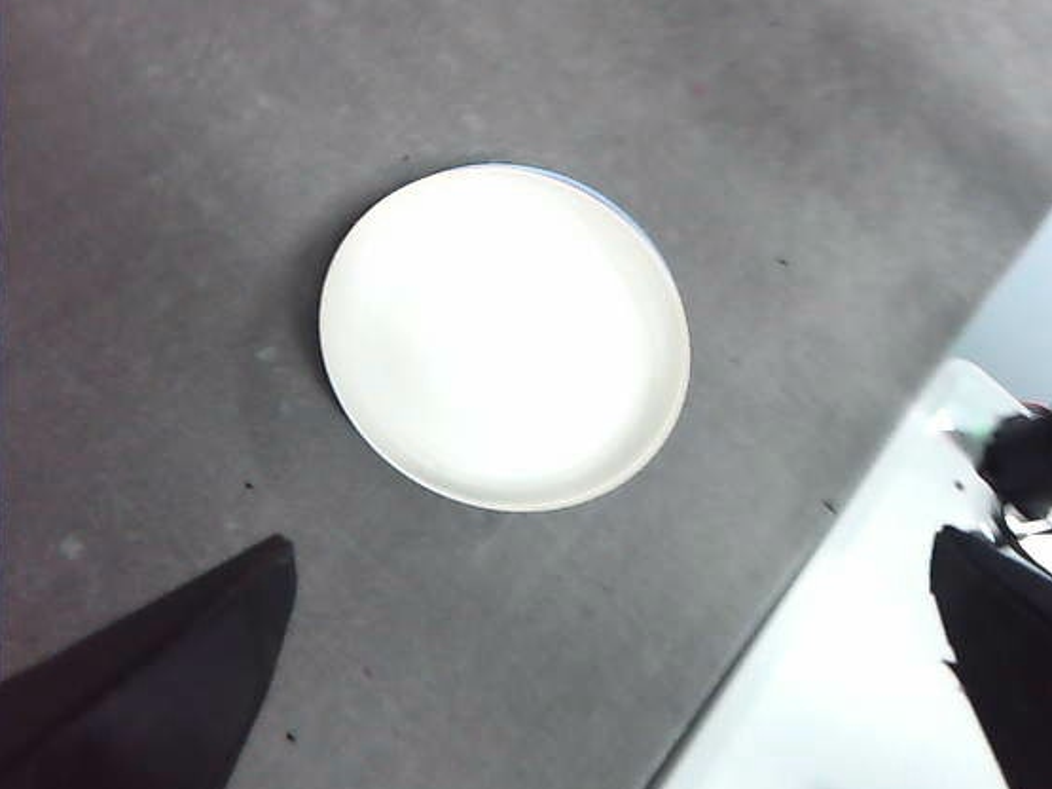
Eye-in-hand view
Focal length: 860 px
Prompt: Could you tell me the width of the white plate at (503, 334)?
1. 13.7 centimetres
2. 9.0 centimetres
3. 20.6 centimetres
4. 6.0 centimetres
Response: 3

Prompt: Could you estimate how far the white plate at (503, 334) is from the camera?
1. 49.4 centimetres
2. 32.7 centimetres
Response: 1

